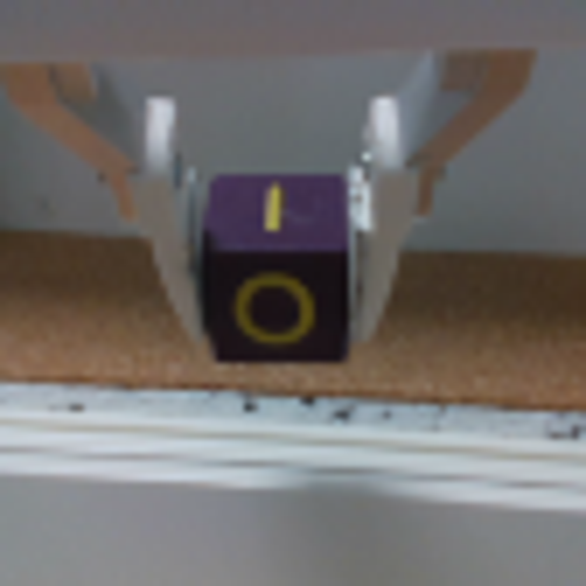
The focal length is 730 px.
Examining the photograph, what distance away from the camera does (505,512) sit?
0.23 m

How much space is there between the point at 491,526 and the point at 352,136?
345 mm

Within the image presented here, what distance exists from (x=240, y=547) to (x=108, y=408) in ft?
0.24

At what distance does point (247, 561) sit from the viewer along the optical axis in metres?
0.24

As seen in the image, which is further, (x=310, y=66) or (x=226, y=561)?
(x=310, y=66)

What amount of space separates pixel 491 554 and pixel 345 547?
0.05m

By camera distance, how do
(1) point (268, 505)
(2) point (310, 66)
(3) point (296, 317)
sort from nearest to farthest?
(3) point (296, 317)
(1) point (268, 505)
(2) point (310, 66)

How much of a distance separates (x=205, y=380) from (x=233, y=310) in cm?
9.5

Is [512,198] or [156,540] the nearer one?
[156,540]

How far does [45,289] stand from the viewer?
39.7 cm

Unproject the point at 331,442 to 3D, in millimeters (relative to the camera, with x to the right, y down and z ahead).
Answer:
(11, 52, 255)

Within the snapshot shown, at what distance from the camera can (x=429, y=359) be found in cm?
30.1

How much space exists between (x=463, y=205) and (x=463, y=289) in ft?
0.39

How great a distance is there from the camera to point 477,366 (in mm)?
296

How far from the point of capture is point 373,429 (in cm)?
26.4

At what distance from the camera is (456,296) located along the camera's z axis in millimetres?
402

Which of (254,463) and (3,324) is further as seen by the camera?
(3,324)

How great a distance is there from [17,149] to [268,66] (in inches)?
7.63

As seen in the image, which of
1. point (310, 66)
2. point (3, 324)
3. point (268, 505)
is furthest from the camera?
point (310, 66)

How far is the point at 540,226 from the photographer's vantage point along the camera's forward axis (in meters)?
0.52

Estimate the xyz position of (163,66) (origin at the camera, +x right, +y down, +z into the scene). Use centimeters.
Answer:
(-9.5, -16.0, 51.6)

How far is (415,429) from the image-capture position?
26.3 centimetres

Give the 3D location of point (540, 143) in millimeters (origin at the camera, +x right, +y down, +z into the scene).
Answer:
(165, -104, 506)
